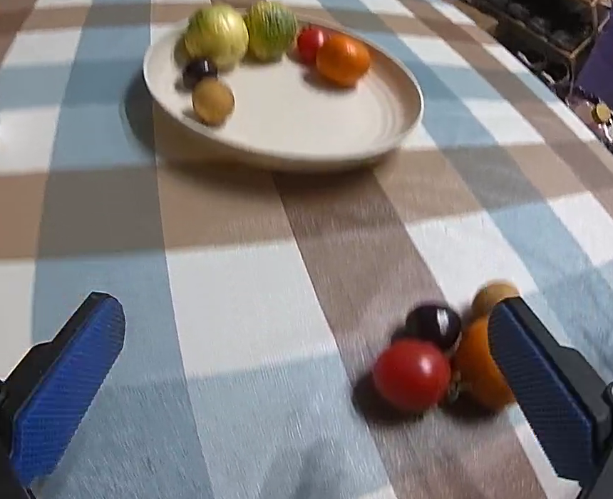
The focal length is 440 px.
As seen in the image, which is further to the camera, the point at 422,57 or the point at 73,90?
the point at 422,57

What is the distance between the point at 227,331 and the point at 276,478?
0.255ft

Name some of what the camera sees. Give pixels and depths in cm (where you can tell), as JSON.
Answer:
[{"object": "cream plate", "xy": [318, 123], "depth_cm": 33.6}, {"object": "kiwi", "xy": [496, 294]}, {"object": "tomato", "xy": [410, 374], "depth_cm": 18.7}, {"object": "dark plum", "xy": [435, 326], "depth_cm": 21.5}]

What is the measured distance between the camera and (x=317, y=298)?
24.0cm

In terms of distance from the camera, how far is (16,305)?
0.192 m

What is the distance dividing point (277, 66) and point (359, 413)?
308 mm

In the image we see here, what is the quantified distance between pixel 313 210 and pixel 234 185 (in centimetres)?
5.4

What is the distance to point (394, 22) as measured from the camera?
534mm

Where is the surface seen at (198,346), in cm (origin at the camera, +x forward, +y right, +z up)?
(20.8, -5.2, -4.9)

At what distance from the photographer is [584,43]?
1413 mm

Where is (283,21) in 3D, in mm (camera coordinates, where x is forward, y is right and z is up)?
(353, -21, 202)

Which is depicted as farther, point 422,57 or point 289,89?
point 422,57

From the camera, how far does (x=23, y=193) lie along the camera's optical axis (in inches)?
9.28

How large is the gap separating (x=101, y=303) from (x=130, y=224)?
153 millimetres

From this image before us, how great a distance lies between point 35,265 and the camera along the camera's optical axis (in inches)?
8.24

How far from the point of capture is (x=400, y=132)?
33.1 centimetres

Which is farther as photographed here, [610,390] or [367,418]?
[367,418]

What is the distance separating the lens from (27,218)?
0.226 metres
